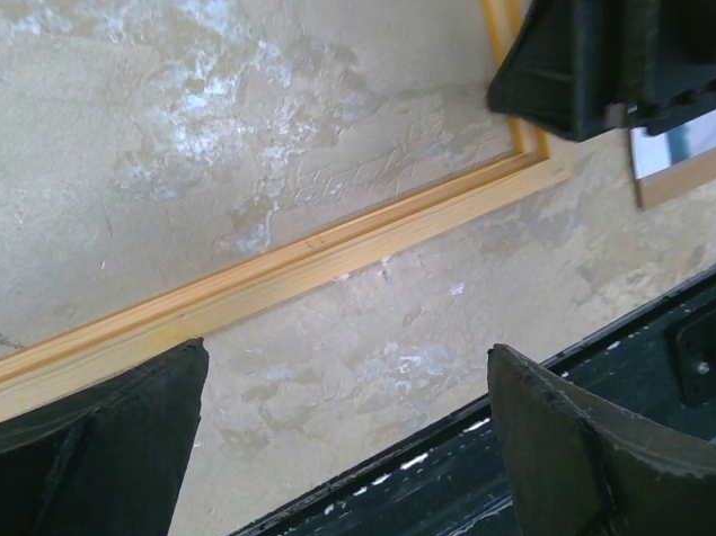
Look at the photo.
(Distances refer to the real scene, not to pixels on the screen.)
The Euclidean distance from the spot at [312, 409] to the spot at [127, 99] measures 173 millimetres.
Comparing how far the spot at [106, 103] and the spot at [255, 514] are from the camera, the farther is the spot at [255, 514].
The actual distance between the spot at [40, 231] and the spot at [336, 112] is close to 141 millimetres.
